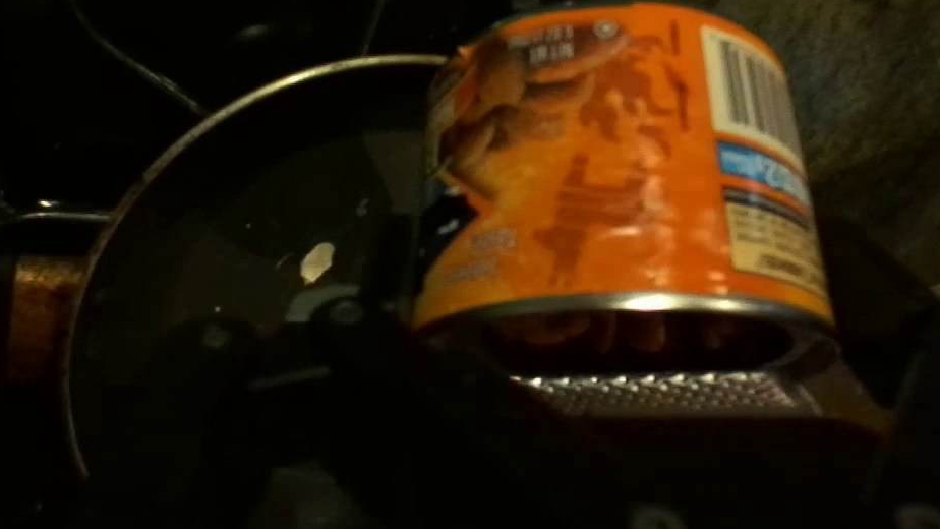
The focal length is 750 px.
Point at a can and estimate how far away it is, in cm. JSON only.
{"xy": [620, 234], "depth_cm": 12.3}
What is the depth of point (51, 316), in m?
0.21
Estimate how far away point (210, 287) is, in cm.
25.6
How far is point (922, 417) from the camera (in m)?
0.09
